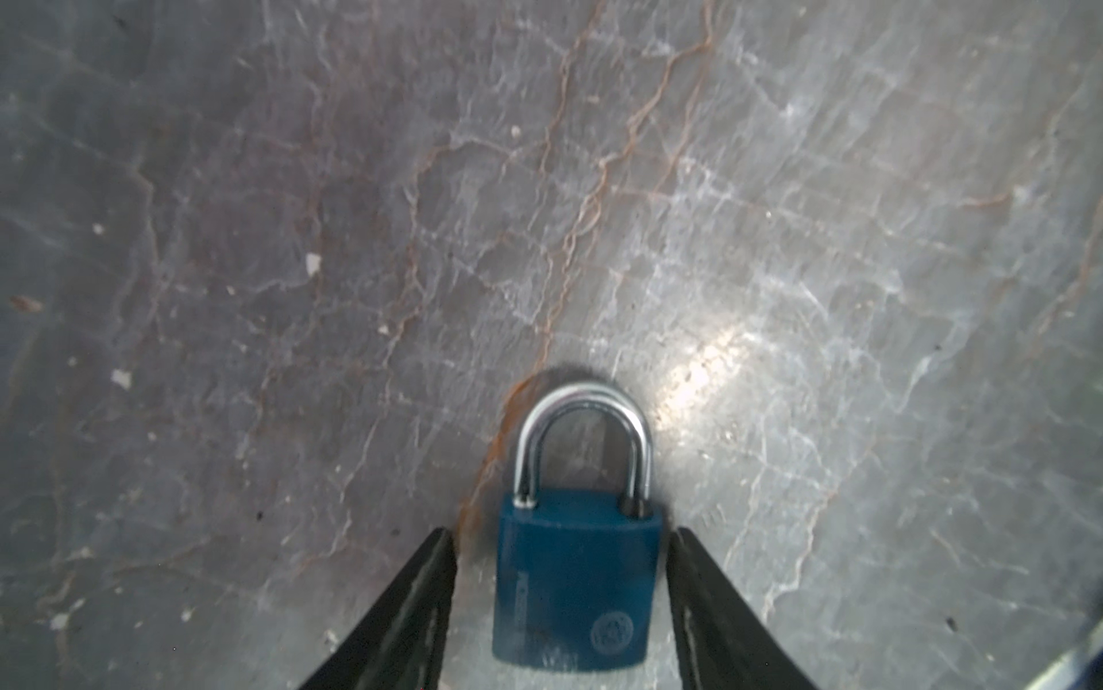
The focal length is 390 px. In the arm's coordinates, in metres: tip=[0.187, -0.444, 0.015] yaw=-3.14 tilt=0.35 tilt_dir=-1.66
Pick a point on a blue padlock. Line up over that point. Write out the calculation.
Blue padlock: pixel (575, 582)
Spot straight below the gripper: (555, 556)
Error right in the picture ≈ 0.004 m
Error up in the picture ≈ 0.000 m
Picture right, in the arm's axes = (cos(yaw), sin(yaw)) = (cos(-3.14), sin(-3.14)) = (-1.000, -0.002)
Picture up, in the arm's axes = (-sin(yaw), cos(yaw)) = (0.002, -1.000)
Move = error right * picture right + error up * picture up = 0.004 * (-1.000, -0.002) + 0.000 * (0.002, -1.000) = (-0.004, 0.000) m
Target = tip + move = (0.187, -0.444) + (-0.004, 0.000) = (0.183, -0.444) m
Length of the move = sqrt((-0.004)^2 + 0.000^2) = 0.004 m
Lined up before moving (within 0.02 m)? 0.004 < 0.02, so yes
